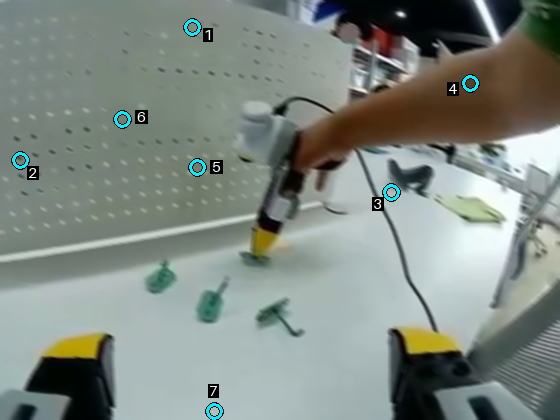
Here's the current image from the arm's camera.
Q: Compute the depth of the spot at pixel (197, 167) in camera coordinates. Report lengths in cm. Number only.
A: 41.6
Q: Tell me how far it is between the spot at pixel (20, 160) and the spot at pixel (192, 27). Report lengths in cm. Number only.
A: 30.1
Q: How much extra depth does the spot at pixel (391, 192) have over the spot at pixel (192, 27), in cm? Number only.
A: 50.0
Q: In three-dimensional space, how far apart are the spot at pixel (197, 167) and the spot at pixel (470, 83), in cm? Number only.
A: 38.2
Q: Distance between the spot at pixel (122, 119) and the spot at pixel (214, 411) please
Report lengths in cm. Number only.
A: 35.6
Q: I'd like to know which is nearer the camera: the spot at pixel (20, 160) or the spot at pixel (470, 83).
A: spot at pixel (470, 83)
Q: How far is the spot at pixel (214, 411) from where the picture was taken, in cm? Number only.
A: 18.1
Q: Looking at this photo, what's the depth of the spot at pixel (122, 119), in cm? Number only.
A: 31.7
